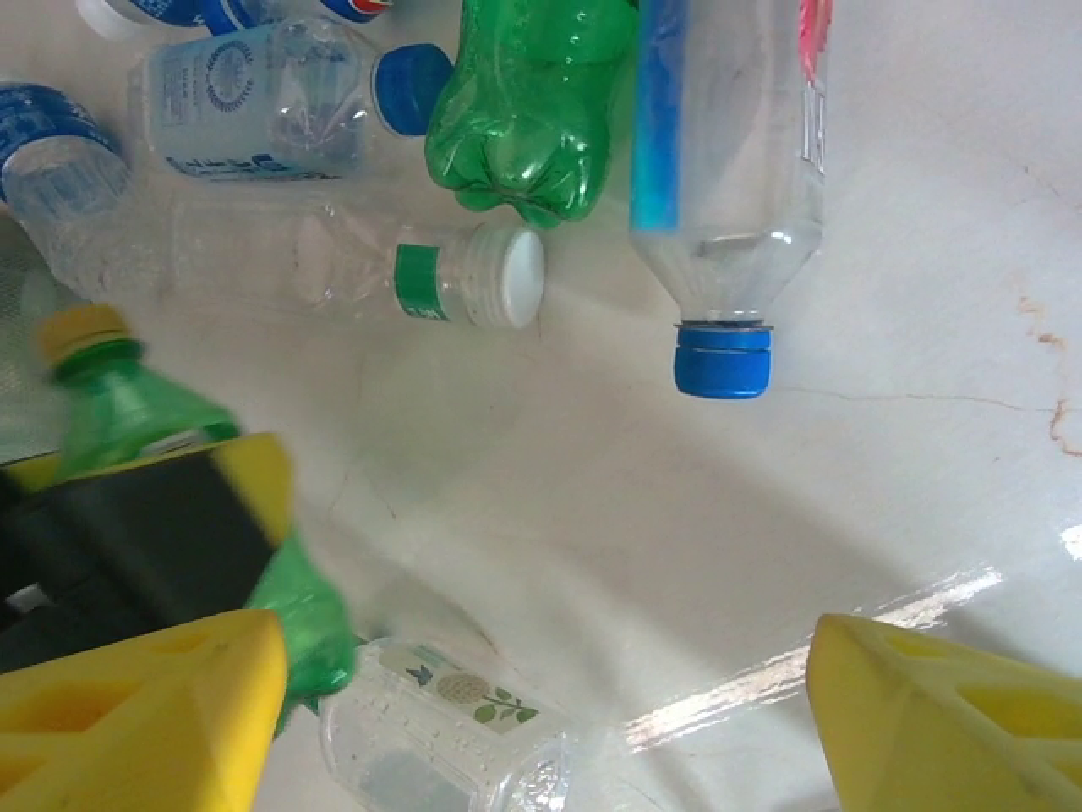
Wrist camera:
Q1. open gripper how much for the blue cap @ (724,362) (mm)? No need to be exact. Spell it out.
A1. twenty-nine millimetres

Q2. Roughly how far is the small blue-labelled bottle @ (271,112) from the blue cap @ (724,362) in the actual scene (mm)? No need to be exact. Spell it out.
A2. two hundred three millimetres

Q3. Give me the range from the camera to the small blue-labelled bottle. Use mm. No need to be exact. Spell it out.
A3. two hundred sixty-three millimetres

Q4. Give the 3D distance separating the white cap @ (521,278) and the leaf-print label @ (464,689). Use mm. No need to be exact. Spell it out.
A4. one hundred seventy millimetres

